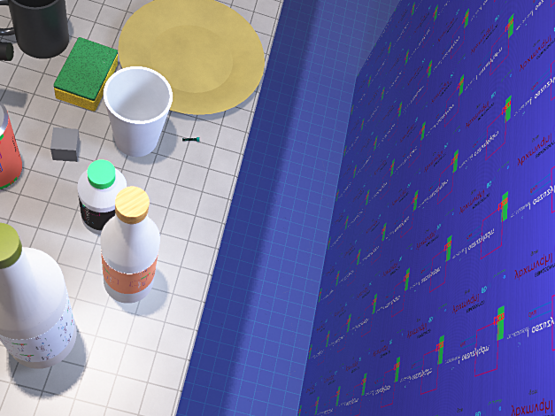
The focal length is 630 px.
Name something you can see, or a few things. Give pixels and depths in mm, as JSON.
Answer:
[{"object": "plate", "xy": [195, 51], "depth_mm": 921}, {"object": "cube", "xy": [65, 144], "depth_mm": 787}, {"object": "bottle", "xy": [129, 248], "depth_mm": 614}]

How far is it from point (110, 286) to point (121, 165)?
18.2cm

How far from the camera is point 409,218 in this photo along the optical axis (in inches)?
47.11

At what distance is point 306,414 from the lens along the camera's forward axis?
154.0 cm

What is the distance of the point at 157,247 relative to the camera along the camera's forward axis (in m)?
0.645

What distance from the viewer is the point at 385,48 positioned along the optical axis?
5.915 ft

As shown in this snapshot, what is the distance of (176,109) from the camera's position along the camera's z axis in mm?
859

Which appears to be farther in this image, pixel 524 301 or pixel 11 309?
pixel 524 301

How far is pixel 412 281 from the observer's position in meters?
1.093

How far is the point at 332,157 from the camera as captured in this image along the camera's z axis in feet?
6.459

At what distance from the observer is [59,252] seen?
76.3 centimetres

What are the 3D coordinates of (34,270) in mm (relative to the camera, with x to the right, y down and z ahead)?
(-200, 52, 519)

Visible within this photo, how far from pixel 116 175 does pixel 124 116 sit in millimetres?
153

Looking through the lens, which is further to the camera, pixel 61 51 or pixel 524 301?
pixel 61 51

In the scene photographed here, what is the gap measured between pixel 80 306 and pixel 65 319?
0.440ft

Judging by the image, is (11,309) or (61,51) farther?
(61,51)

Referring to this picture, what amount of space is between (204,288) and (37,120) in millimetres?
315

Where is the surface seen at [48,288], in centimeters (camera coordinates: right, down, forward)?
(-19.6, 6.9, 53.8)
